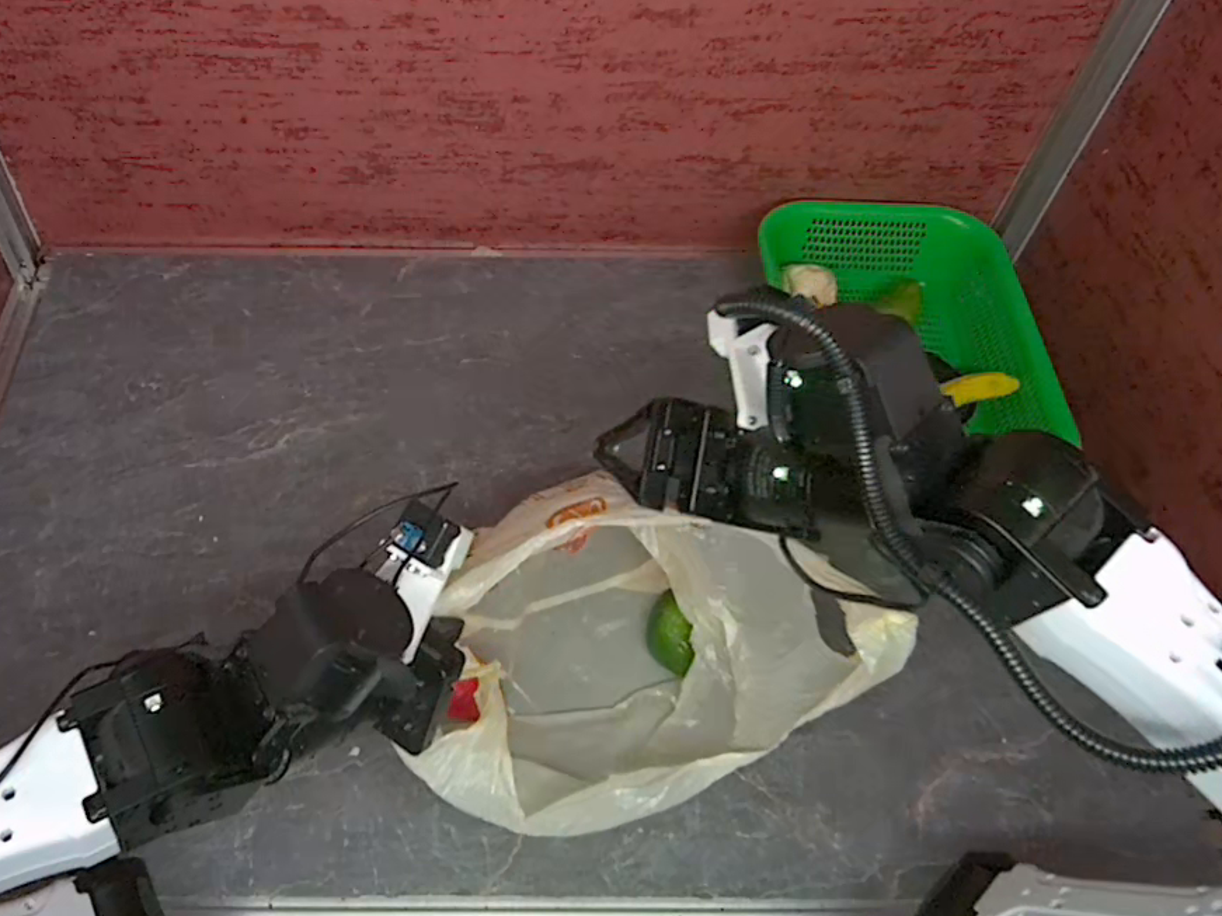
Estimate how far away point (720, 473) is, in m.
0.59
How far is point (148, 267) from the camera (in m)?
1.23
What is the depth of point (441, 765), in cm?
66.2
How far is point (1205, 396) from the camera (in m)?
0.93
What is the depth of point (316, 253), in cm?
124.3
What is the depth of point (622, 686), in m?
0.88
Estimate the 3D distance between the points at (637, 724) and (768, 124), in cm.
65.3
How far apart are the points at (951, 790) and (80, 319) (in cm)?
100.0
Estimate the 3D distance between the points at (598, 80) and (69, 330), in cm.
65.9
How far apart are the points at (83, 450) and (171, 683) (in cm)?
59.6
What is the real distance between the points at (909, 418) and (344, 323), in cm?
78.1
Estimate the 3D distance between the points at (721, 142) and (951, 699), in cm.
61.2
